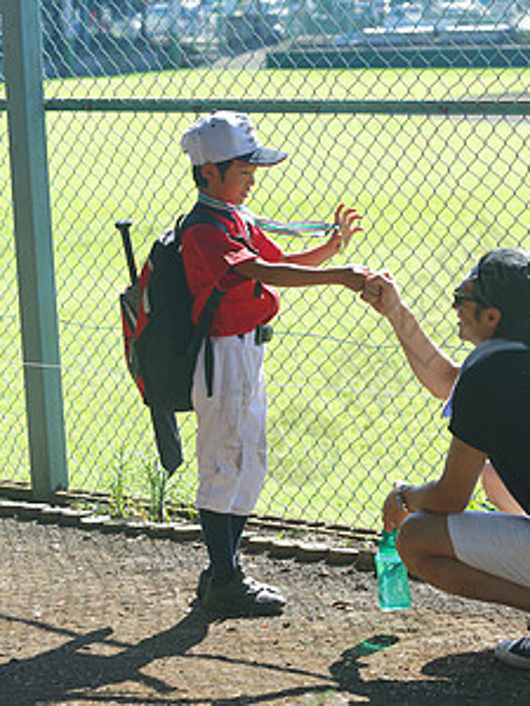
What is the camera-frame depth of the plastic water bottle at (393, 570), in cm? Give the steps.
Edges: (388, 531), (396, 610)
True size across the line of sight ≈ 26.7 cm
Size in the image = √((396 − 388)² + (610 − 531)²) = 79 px
Focal length ≈ 2520 px
Depth = focal length × true size / size in the image = 2520 × 26.7 / 79 = 851.7 cm
